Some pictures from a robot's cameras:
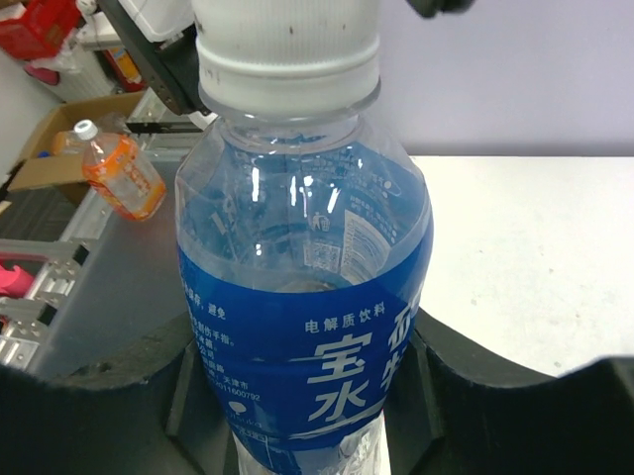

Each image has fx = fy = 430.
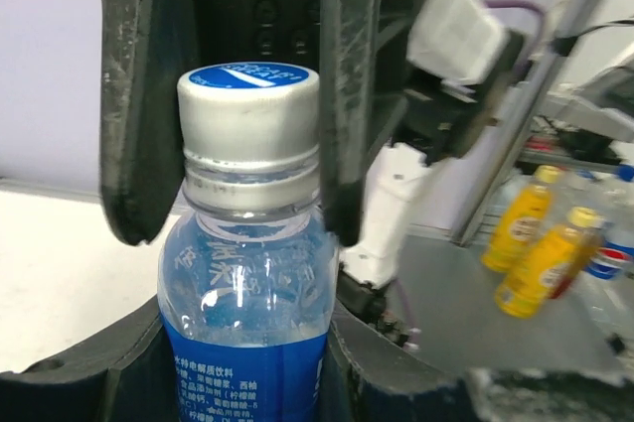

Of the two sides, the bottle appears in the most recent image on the right.
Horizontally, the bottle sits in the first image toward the left.
